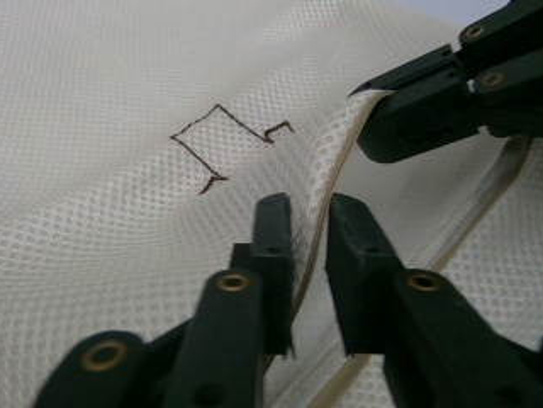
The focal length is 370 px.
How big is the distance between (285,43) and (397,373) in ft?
0.683

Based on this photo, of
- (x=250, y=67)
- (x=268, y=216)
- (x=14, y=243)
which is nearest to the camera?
(x=268, y=216)

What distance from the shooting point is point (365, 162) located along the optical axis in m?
0.176

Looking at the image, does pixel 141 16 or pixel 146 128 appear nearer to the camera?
pixel 146 128

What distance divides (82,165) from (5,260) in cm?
5.2

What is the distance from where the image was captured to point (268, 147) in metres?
0.183

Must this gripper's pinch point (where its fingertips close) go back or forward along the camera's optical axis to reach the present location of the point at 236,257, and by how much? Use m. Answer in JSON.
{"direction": "back", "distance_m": 0.030}

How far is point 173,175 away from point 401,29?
180 mm

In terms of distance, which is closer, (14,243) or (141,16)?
(14,243)

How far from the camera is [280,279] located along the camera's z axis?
0.240 feet

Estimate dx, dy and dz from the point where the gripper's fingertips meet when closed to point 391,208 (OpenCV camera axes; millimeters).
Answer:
(42, -6, 43)

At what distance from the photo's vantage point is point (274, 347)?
74 millimetres

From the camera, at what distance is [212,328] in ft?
0.191

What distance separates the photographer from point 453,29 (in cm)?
24.2

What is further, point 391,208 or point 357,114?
point 391,208

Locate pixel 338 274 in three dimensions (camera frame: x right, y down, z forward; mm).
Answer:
(15, 15, 81)

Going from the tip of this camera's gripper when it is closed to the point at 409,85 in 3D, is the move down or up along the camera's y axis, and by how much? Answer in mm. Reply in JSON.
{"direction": "up", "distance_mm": 46}

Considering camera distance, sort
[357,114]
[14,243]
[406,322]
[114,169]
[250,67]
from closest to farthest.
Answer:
[406,322]
[357,114]
[14,243]
[114,169]
[250,67]

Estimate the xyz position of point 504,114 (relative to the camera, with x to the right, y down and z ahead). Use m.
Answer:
(0.064, -0.024, 0.101)

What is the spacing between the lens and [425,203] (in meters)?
0.149

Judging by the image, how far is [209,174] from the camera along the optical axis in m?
0.174

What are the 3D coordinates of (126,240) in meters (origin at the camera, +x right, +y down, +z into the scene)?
(-0.060, 0.015, 0.152)

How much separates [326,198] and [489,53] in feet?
0.259

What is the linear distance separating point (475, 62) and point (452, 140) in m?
0.030

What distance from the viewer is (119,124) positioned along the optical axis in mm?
186

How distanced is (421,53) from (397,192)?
118mm

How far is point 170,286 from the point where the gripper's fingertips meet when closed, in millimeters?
47
